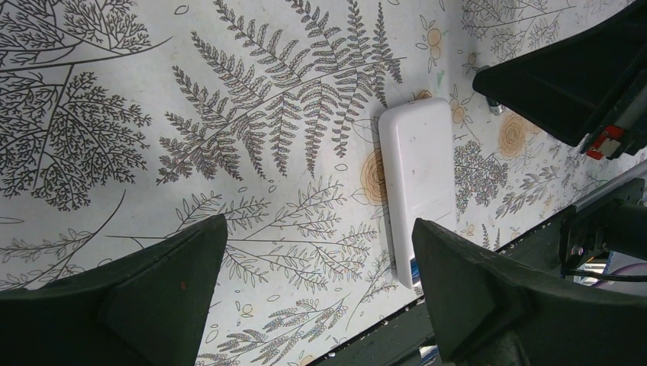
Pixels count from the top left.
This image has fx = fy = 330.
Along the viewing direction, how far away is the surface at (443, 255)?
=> 113 millimetres
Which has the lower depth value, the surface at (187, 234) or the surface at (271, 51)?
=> the surface at (187, 234)
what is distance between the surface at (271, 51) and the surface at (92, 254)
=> 128 millimetres
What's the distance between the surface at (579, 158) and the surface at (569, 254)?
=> 112 millimetres
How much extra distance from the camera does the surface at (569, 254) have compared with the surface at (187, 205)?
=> 216 millimetres
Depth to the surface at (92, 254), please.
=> 146 millimetres
